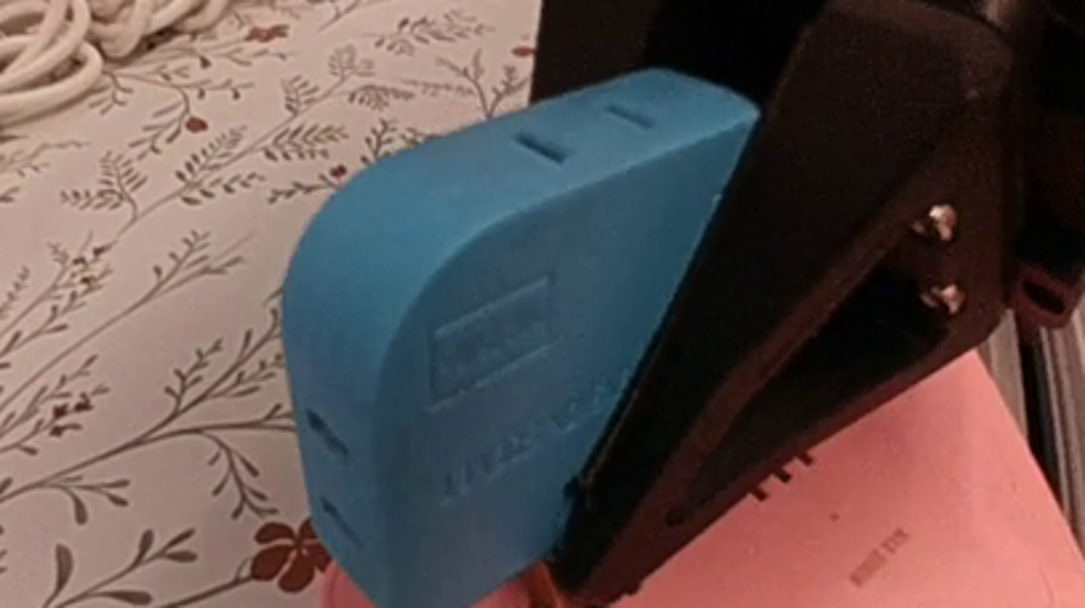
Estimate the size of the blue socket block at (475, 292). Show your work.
Actual span ≈ 5.6 cm
Edges: (343, 567), (571, 94)
Apparent span = √((571 − 343)² + (567 − 94)²) = 525 px
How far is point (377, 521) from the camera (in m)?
0.088
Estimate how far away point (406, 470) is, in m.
0.085
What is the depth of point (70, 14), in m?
0.297
